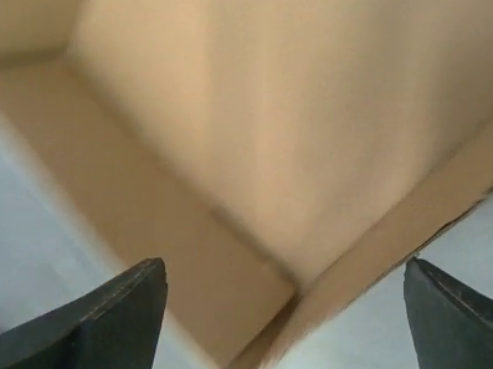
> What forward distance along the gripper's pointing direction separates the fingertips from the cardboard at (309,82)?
0.086m
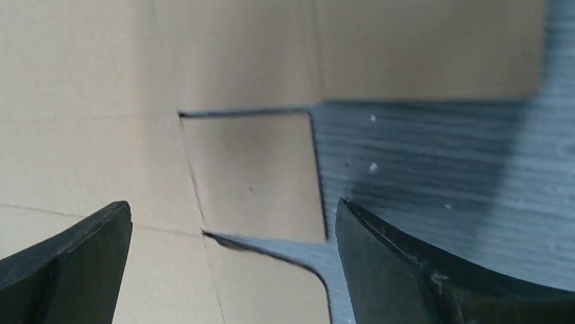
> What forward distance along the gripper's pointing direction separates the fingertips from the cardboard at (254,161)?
0.022m
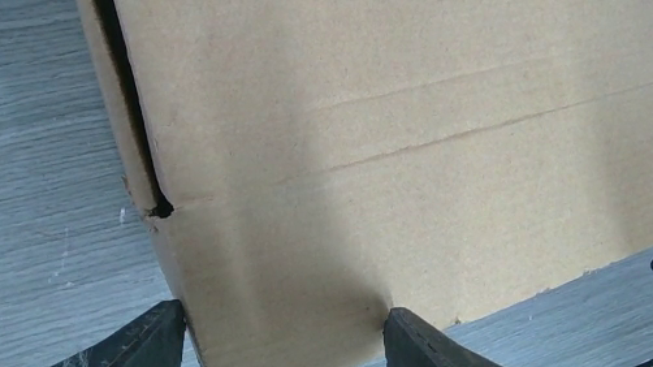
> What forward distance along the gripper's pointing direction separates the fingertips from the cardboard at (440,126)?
0.039m
